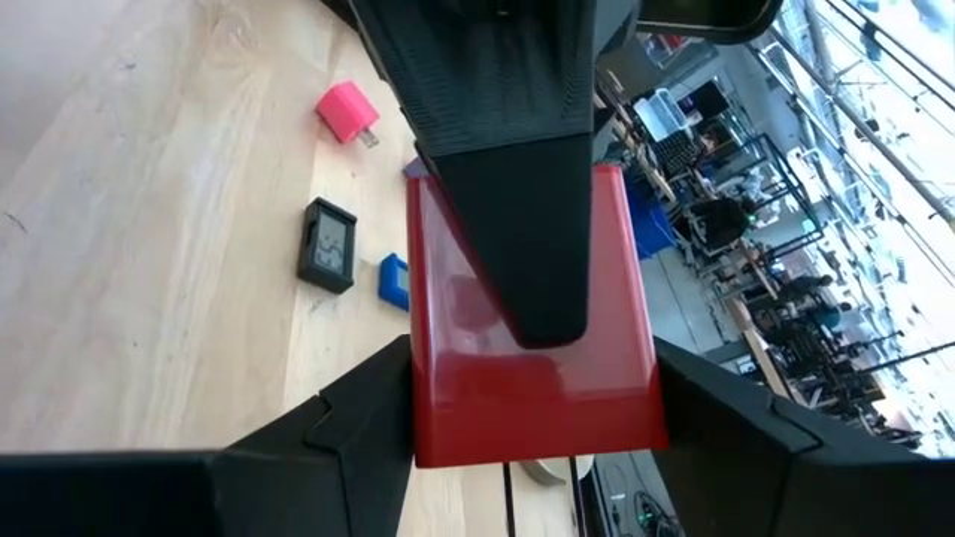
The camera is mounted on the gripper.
Input: What's the left-right, up-down, front-back correction to get the jaws on the pink plug block at (346, 111)? Round it. Say it as you would aloud.
Output: twelve centimetres left, then four centimetres up, then thirty-two centimetres forward
Input: Is the red block at (515, 403) inside 4 centimetres of the manipulator's finger tips?
Output: yes
